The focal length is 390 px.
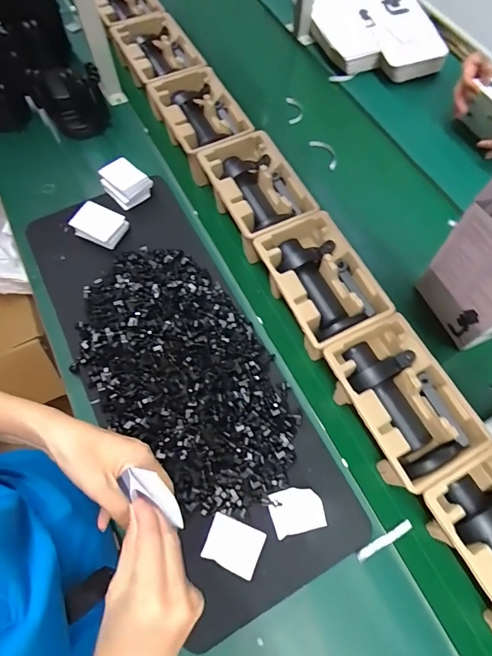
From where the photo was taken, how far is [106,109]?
3.109ft

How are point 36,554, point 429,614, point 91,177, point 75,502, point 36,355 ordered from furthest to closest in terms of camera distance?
1. point 36,355
2. point 91,177
3. point 429,614
4. point 75,502
5. point 36,554

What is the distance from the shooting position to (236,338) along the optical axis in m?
0.672

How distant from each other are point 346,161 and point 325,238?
2.618 feet

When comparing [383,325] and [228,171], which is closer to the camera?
[383,325]

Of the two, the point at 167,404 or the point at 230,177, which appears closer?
the point at 167,404

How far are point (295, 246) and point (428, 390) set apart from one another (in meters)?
0.327

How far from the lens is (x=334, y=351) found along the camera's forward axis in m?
0.592

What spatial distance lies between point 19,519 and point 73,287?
0.504 m

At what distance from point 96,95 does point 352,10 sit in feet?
2.383

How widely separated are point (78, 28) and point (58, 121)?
1.320 feet

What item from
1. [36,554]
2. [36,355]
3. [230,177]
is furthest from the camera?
[36,355]

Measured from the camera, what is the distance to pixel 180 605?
0.267 metres

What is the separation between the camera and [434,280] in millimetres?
684

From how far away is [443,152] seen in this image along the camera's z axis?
112.8cm

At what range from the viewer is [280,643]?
0.527 meters

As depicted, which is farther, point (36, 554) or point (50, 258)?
point (50, 258)

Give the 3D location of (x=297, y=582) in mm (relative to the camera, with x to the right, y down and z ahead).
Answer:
(72, 356, 550)

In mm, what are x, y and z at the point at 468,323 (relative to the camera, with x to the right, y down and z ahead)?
(378, -7, 656)

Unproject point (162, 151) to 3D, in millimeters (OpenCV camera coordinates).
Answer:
(-209, -442, 971)

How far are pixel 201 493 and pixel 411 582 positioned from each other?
330 mm

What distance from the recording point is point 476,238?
1.881 ft

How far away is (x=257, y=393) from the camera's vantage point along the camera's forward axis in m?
0.630
